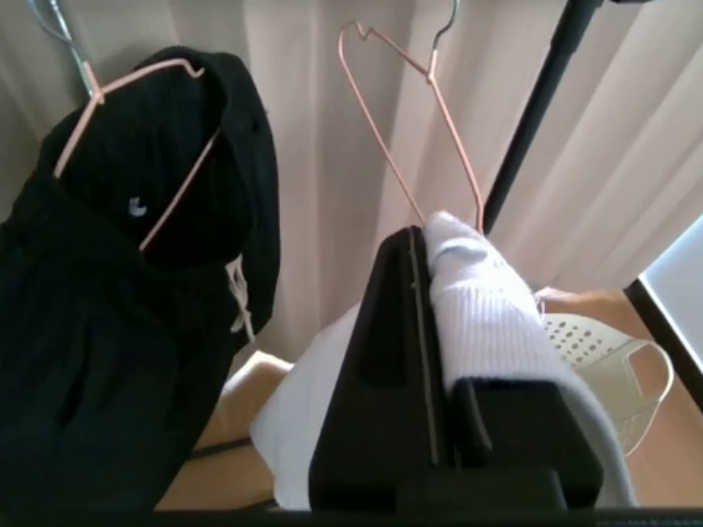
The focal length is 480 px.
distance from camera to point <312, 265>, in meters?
The camera is 1.16 m from point <312, 265>.
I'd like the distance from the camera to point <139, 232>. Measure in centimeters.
I'd estimate 47 cm.
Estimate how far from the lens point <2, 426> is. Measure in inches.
It's about 14 in away.
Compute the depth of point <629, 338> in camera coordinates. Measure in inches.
It's roughly 46 in from the lens.
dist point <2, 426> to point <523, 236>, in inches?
It comes to 44 in.
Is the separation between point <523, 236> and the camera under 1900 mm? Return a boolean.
True
